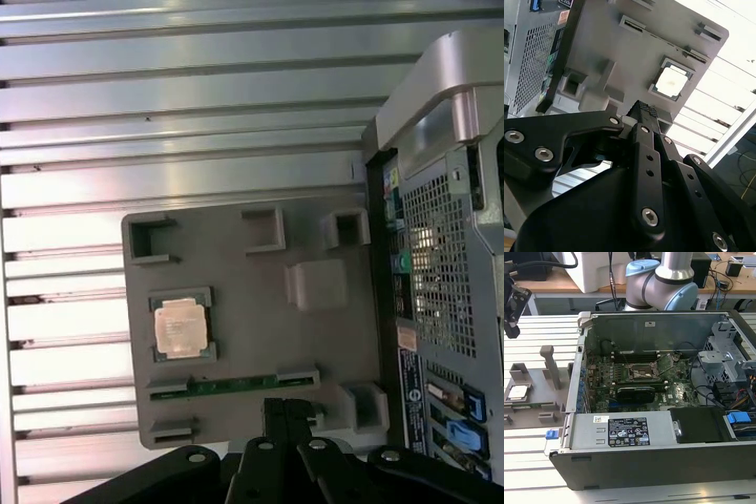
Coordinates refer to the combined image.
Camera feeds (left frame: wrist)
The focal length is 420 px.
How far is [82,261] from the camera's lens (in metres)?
0.375

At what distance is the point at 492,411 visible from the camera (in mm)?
217

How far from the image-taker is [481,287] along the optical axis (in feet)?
0.721

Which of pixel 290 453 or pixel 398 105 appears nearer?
pixel 290 453

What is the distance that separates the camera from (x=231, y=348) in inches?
14.36

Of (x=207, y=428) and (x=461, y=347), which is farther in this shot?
(x=207, y=428)

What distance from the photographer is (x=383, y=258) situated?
361 millimetres

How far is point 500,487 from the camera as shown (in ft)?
0.315

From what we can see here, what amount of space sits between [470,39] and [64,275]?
0.351m

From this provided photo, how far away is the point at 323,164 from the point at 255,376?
20.0 cm

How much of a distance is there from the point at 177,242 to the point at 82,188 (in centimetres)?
10.1

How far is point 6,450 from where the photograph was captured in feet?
1.192

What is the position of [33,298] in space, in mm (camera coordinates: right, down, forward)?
(-197, 42, 376)

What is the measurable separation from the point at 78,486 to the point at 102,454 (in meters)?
0.034

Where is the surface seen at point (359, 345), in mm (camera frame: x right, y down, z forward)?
(95, 83, 365)

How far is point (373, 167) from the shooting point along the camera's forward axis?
1.192 feet

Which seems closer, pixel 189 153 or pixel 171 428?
pixel 171 428

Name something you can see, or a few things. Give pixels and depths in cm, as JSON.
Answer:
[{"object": "holder", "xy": [251, 284], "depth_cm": 36.8}, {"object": "cpu", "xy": [178, 325], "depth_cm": 35.1}]
